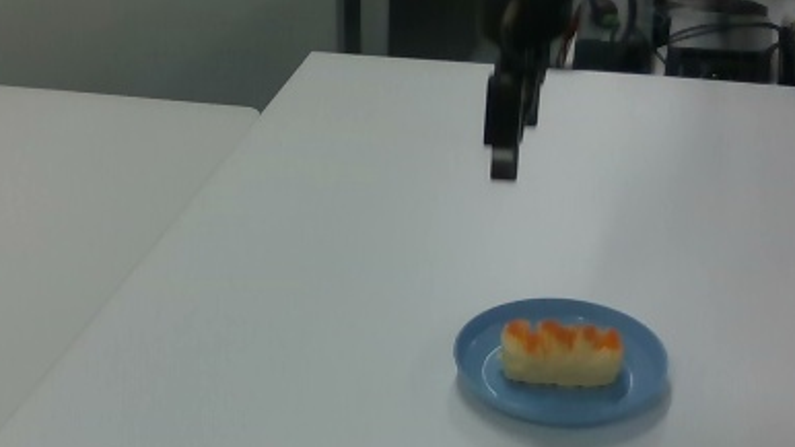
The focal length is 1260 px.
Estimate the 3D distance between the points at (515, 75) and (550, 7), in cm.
5.7
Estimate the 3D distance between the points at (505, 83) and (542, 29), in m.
0.05
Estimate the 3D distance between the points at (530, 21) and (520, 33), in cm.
1.2
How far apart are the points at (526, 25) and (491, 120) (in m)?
0.08
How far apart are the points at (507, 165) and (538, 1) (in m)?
0.14
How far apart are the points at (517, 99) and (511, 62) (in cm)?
3.6
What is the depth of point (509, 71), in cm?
99.7
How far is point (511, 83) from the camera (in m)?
0.98
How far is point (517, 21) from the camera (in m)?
0.97
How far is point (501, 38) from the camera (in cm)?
98.6
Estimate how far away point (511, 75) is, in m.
0.99
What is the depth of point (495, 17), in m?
0.98
